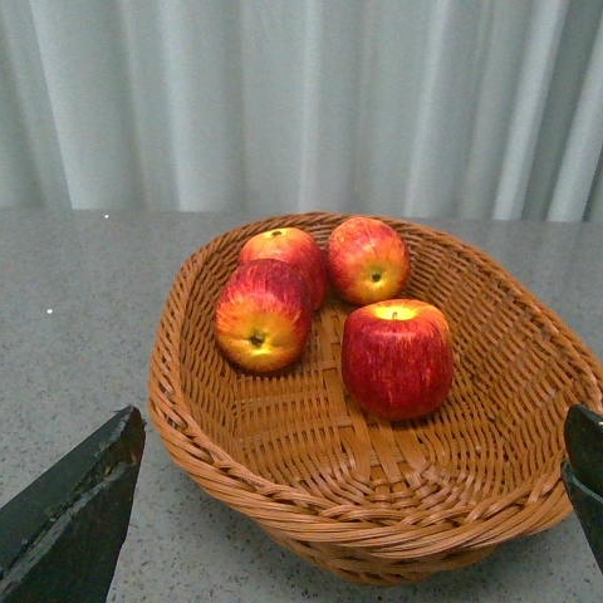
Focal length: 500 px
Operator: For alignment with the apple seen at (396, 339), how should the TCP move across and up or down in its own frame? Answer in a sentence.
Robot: Aligning the claw with the apple seen at (396, 339) in the end effector's frame takes 1.7 in to the right and 3.1 in down.
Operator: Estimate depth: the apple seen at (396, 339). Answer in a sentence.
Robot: The apple seen at (396, 339) is at a depth of 10.6 in.
